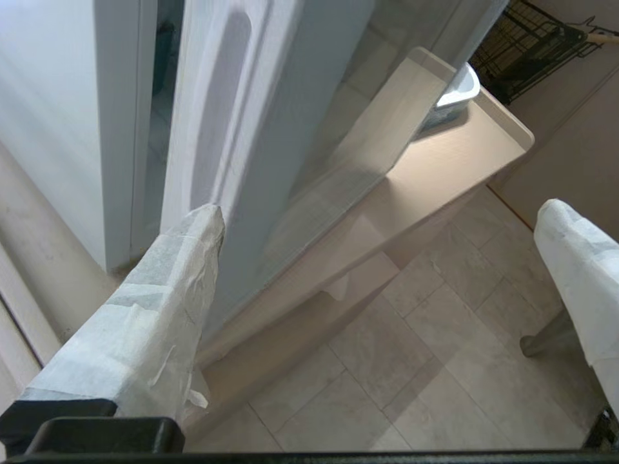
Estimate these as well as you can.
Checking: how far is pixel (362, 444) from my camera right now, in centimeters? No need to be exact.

Approximately 124 centimeters.

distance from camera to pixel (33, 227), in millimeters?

It's 407 millimeters away.

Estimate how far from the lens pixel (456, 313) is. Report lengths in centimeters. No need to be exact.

Its depth is about 163 centimeters.

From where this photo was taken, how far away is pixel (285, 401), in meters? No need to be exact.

Approximately 1.26 meters.

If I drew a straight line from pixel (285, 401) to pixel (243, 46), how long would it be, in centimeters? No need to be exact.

Estimated: 123 centimeters.

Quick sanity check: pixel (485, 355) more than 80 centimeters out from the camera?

yes

